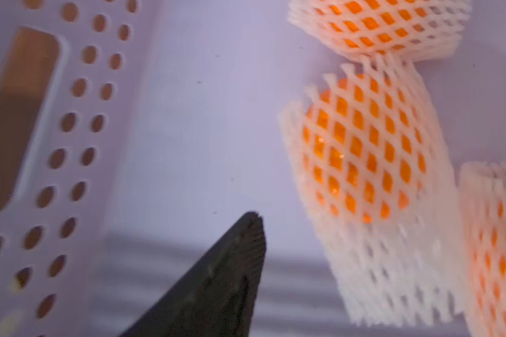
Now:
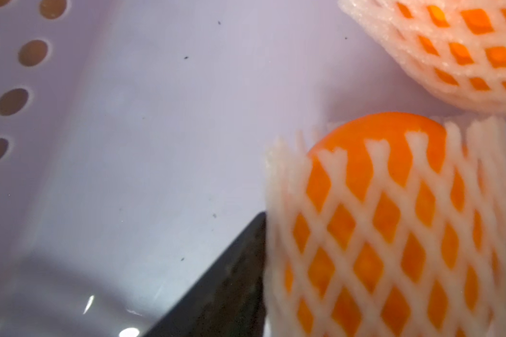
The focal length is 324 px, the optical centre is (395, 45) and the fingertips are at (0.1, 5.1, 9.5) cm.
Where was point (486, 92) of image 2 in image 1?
[372, 45]
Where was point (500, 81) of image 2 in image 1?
[376, 36]
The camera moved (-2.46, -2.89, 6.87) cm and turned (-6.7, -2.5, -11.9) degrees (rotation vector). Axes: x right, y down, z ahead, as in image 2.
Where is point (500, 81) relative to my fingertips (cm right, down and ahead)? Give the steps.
Same point in image 1: (376, 36)
Lens distortion: small
Without the rotation = (376, 36) rotated by (6.7, 2.5, 11.9) degrees = (396, -4)
Shift in x = 396 - 500 = -104 px
Pixels from centre = 396 - 395 = 1 px
Depth = (focal length · move right - pixels from centre · move ahead) / shift = (324 · (-2.46) - 1 · 6.87) / (-104) = (-797.04 - 6.87) / (-104) = -803.91 / (-104) = 7.7 cm
Right of the camera = (x - centre x) · depth / focal length = (500 - 395) · 7.7 / 324 = 2.5 cm
Down from the camera = (y - centre y) · depth / focal length = (81 - 45) · 7.7 / 324 = 0.9 cm
Offset = (right, down, depth) - fingertips = (2.5, 0.9, 7.7) - (0.1, 5.1, 9.5) = (2.4, -4.2, -1.8) cm
Would closing now pinch that exact spot? no
